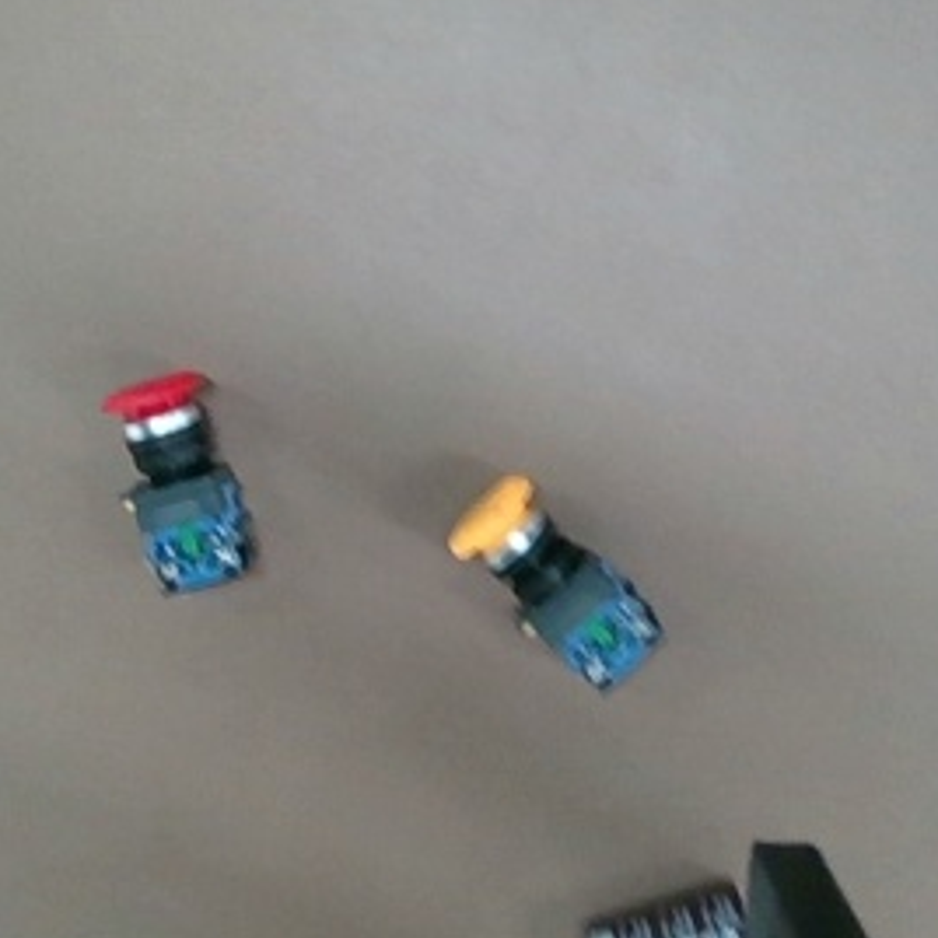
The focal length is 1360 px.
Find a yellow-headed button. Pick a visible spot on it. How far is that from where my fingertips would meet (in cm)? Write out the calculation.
Where the fingertips would meet: at (364, 876), depth ≈ 16.4 cm
Yellow-headed button: at (502, 509), depth ≈ 49.3 cm
Forward = object depth - fingertip depth = 49.3 - 16.4 = 32.9 cm
Right of the fingertips ≈ 2.9 cm
Down from the fingertips ≈ -1.4 cm
Distance = sqrt(forward^2 + right^2 + down^2) = sqrt(32.9^2 + 2.9^2 + (-1.4)^2) = 33.1 cm
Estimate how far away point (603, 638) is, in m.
0.495
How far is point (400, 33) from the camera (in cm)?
49.9
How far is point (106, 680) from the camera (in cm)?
53.6
